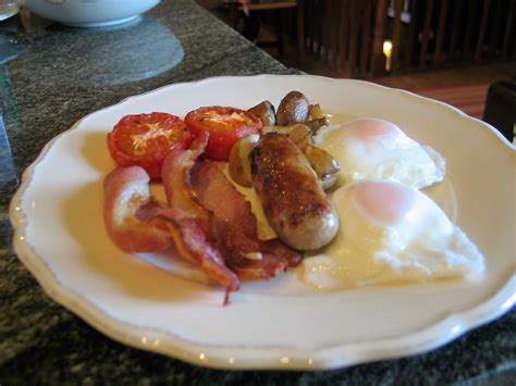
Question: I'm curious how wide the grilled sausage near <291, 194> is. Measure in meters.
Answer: 0.033 m

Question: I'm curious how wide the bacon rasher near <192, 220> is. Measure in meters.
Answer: 0.054 m

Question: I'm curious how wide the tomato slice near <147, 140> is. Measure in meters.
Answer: 0.053 m

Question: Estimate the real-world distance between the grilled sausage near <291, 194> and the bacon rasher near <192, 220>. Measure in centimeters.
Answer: 5.8 cm

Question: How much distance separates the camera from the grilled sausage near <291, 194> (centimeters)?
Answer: 43.6 cm

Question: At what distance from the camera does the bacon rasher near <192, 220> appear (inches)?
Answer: 16.5 in

